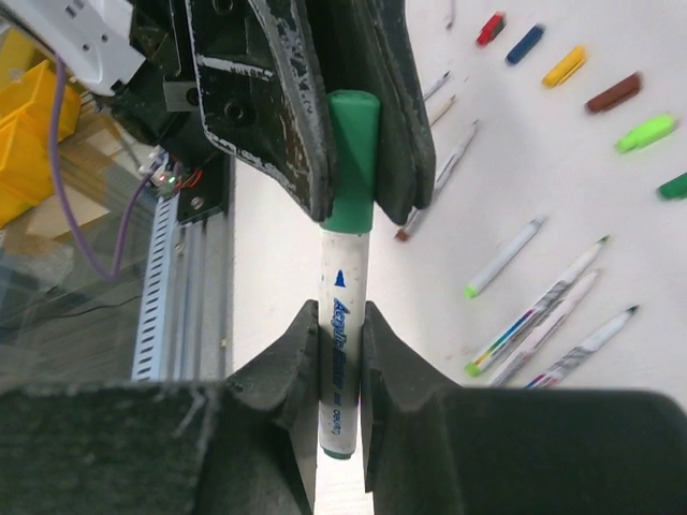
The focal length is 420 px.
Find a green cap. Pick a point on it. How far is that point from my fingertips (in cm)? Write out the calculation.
Where the fingertips would meet: pixel (341, 310), depth ≈ 14.9 cm
Green cap: pixel (354, 109), depth ≈ 8.3 cm
Ahead = object depth − fingertip depth = 8.3 − 14.9 = -6.6 cm
Right of the fingertips ≈ 0.3 cm
Down from the fingertips ≈ -4.8 cm
Straight-line distance = √(ahead² + right² + down²) = √((-6.6)² + 0.3² + (-4.8)²) = 8.2 cm
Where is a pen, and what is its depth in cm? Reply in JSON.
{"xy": [556, 372], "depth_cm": 26.0}
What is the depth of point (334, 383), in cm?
12.3
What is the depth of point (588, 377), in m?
0.26
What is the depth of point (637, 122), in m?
0.32
